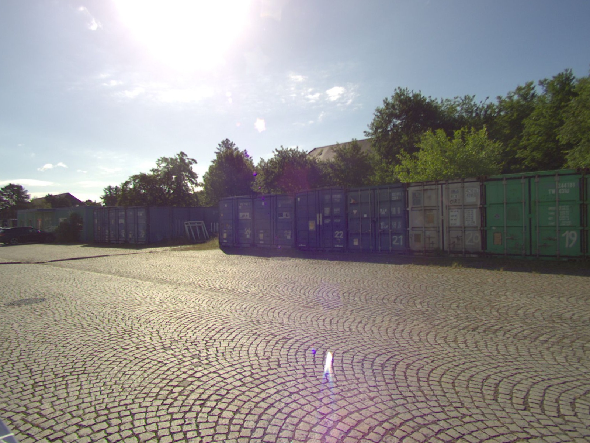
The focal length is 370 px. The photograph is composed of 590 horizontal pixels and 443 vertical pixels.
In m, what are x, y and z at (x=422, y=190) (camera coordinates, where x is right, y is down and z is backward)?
(4.42, -1.06, -13.26)

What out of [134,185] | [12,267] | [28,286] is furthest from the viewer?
[134,185]

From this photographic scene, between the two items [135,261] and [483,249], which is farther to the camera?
[135,261]

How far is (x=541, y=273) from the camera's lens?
9.02 meters

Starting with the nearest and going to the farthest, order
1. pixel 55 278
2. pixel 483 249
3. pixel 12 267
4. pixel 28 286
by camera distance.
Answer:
pixel 28 286
pixel 55 278
pixel 483 249
pixel 12 267

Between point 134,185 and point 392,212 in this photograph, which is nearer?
point 392,212

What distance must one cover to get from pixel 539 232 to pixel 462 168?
297 inches

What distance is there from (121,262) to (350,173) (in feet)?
87.2

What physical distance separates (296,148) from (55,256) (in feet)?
94.0

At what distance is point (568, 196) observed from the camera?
36.0 ft

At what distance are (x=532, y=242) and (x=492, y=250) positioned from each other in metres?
1.05

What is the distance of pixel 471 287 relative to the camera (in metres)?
7.66

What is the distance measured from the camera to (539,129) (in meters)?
36.7

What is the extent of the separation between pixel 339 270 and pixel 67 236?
93.9 ft

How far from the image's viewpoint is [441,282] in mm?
8198

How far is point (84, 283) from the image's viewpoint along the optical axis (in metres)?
9.00

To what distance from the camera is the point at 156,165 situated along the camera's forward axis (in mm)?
60702

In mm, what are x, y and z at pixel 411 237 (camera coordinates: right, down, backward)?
(4151, 546, -13517)

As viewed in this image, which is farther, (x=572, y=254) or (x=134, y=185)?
(x=134, y=185)

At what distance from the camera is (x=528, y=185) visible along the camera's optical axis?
11488 mm

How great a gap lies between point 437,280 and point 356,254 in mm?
5786

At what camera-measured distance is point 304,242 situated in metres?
16.2

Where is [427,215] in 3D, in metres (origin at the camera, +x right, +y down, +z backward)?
(4.59, -0.22, -13.20)
